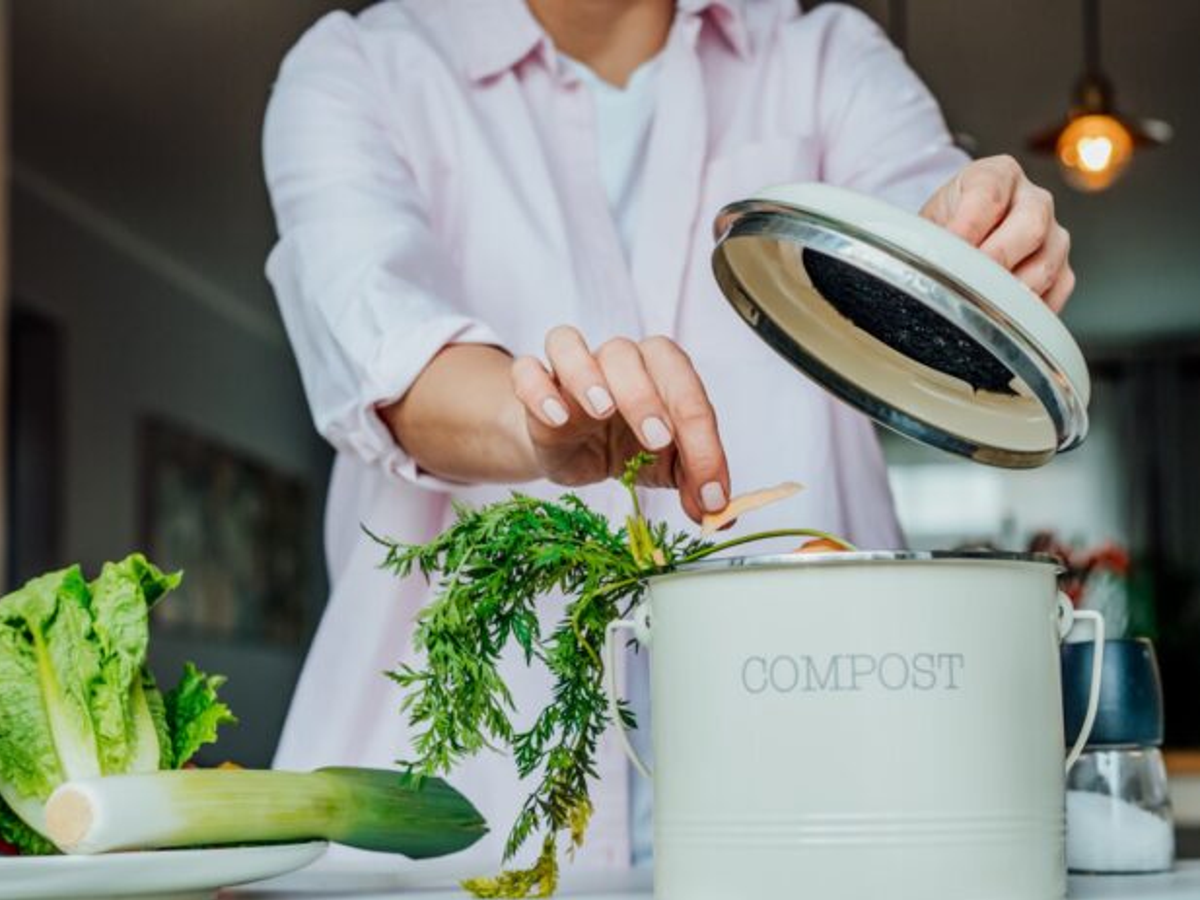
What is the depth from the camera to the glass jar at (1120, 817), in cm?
93.5
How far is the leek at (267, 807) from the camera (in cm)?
78.1
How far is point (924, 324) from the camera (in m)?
0.781
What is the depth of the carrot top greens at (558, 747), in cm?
78.9
